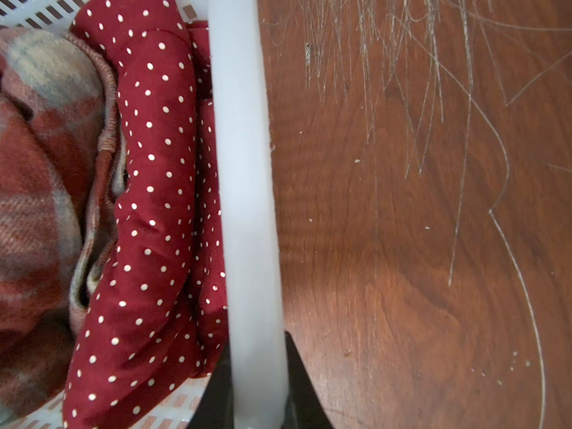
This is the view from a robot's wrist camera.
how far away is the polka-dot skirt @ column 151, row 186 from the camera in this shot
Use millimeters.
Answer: It's roughly 139 mm from the lens.
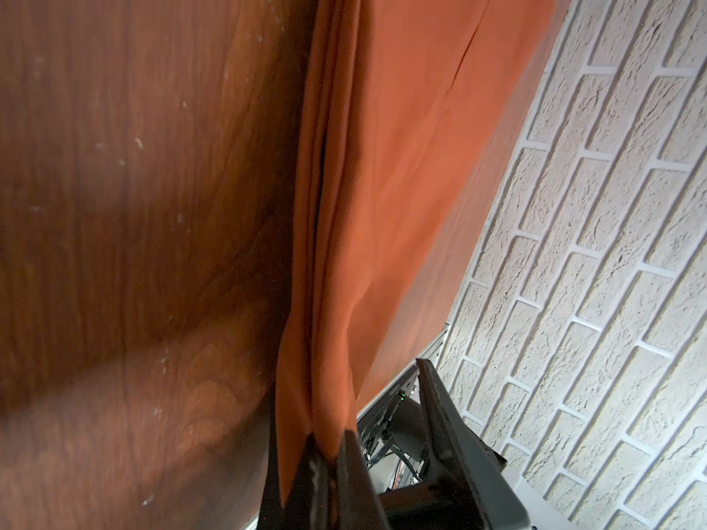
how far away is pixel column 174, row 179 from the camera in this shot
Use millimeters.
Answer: It's roughly 82 mm from the lens.
